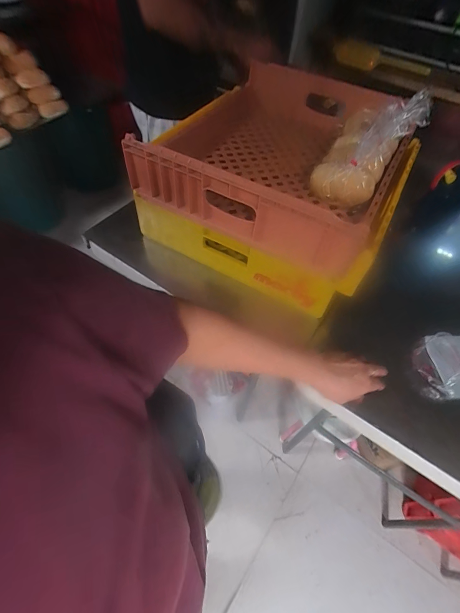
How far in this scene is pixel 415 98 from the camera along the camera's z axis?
0.668 metres

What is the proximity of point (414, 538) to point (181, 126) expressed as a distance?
1.398 meters

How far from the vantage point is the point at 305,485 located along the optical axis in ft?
3.515

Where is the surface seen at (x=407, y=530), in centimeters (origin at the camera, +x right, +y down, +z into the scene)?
(58.2, 73.7, 98.6)

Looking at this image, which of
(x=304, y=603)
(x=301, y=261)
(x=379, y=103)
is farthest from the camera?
(x=304, y=603)

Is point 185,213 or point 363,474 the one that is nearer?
point 185,213

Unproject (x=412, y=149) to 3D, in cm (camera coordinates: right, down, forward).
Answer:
(42.6, -36.5, 69.9)

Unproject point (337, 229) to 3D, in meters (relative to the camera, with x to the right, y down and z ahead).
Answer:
(0.172, -0.124, 0.480)

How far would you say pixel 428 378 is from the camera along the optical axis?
22.00 inches

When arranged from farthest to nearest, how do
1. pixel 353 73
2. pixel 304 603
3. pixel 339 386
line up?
pixel 353 73
pixel 304 603
pixel 339 386

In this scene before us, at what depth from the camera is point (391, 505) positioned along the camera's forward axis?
1008 millimetres

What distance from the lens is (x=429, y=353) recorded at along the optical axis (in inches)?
23.07

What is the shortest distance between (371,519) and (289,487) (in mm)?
275

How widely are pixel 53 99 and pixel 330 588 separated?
6.966ft

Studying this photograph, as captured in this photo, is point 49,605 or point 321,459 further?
point 321,459

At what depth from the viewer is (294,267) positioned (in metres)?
0.581

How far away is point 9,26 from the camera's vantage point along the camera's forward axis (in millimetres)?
1326

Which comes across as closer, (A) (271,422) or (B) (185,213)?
(B) (185,213)

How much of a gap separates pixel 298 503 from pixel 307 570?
0.174m

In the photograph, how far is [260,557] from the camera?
3.138 feet

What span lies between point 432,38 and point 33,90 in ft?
5.001

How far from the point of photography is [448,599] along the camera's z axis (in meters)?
0.890

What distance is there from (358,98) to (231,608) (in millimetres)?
1441
